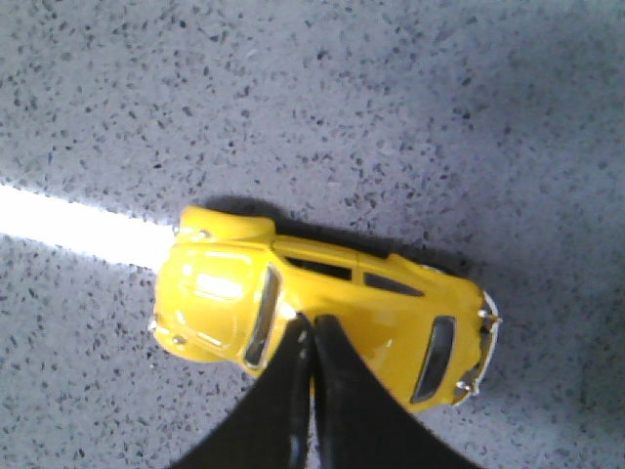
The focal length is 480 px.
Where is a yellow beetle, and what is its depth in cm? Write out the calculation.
Pixel: (235, 278)
Endpoints: (159, 272), (493, 350)
Size in pixels = √((493 - 159)² + (350 - 272)²) = 343 px
True size ≈ 10.6 cm
Distance from the camera = focal length × true size / size in pixels = 480 × 10.6 / 343 = 14.8 cm
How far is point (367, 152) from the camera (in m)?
0.162
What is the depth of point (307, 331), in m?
0.106
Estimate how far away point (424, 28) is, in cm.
15.7
